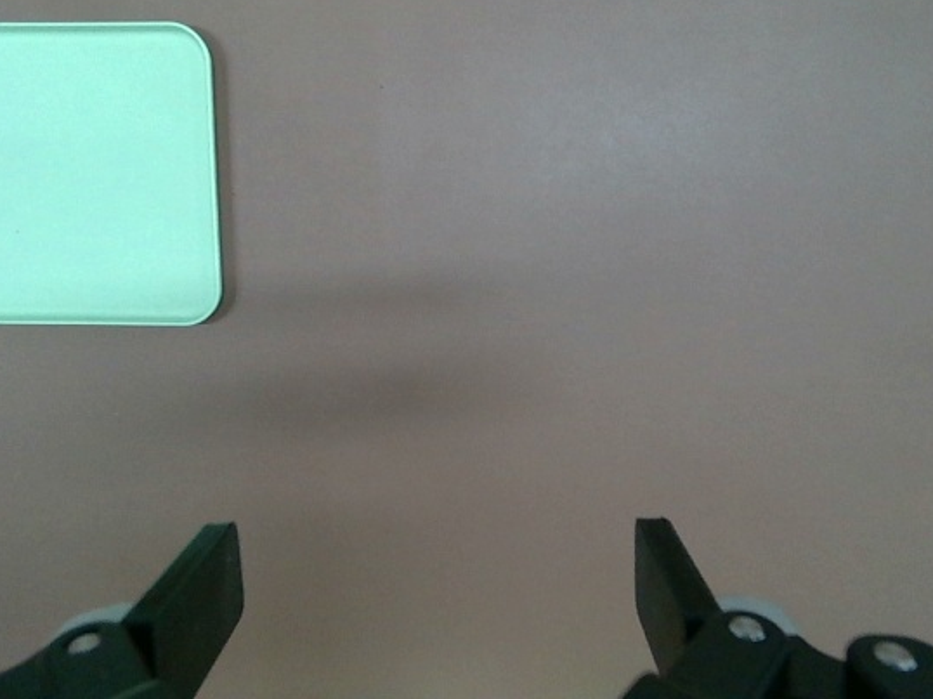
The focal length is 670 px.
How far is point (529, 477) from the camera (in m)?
0.63
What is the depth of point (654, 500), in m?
0.63
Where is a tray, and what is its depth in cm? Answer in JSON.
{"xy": [71, 156], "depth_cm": 59.8}
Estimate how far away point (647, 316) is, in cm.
60.4
